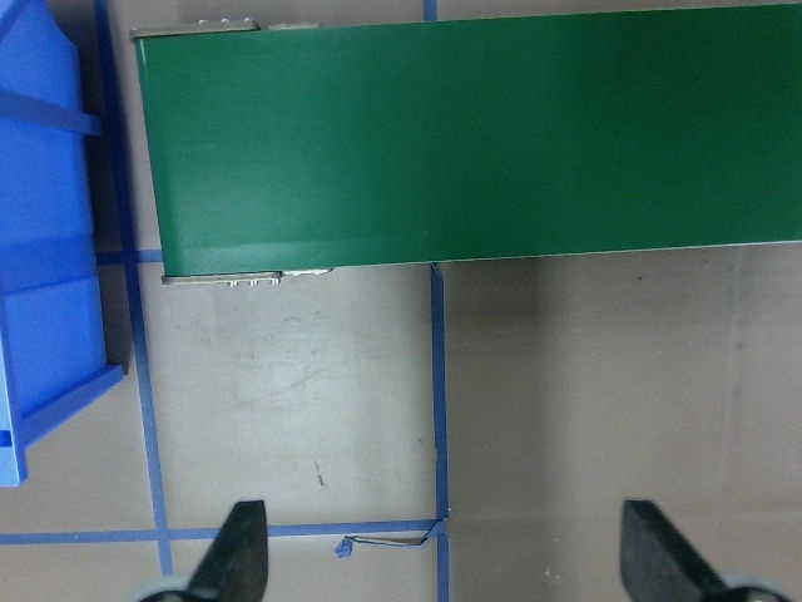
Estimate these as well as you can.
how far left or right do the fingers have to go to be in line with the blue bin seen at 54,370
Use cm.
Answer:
Probably 25.0 cm left.
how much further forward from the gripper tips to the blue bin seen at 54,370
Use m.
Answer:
0.229 m from the fingertips.
